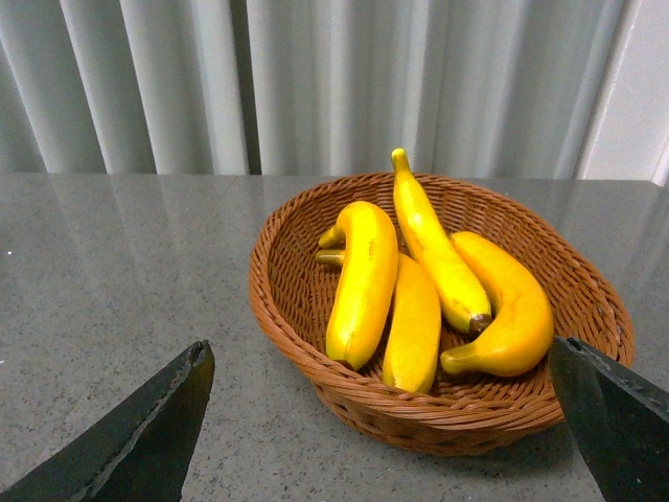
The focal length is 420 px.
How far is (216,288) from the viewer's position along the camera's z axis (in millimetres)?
391

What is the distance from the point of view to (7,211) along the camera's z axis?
54.2cm

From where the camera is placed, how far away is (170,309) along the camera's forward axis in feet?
1.197

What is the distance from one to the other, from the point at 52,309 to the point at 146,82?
1.284 feet

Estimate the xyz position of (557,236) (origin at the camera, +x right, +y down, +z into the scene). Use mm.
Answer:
(186, -16, 346)

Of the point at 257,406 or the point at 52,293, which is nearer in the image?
the point at 257,406

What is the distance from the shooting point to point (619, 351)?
231mm

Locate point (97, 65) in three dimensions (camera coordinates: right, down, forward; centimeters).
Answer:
(-34.8, -27.9, 60.3)

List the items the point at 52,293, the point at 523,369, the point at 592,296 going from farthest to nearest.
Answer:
the point at 52,293, the point at 592,296, the point at 523,369

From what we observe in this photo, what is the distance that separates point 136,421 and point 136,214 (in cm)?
52.0

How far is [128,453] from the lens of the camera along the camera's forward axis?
0.213 feet

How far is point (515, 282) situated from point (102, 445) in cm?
29.9

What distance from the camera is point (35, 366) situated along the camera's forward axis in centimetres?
30.6

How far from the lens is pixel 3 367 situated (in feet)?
0.999

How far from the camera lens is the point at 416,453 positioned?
248mm

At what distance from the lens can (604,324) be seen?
25.7 cm

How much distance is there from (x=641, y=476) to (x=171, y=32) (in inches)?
27.66

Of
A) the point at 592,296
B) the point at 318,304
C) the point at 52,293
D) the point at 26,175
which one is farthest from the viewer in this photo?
the point at 26,175

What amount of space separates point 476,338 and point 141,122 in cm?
61.4

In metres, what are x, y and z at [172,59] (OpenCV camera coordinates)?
(-0.241, -0.293, 0.614)

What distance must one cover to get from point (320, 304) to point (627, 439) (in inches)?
11.22

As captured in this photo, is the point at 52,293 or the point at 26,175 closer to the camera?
the point at 52,293

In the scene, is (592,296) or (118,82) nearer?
(592,296)
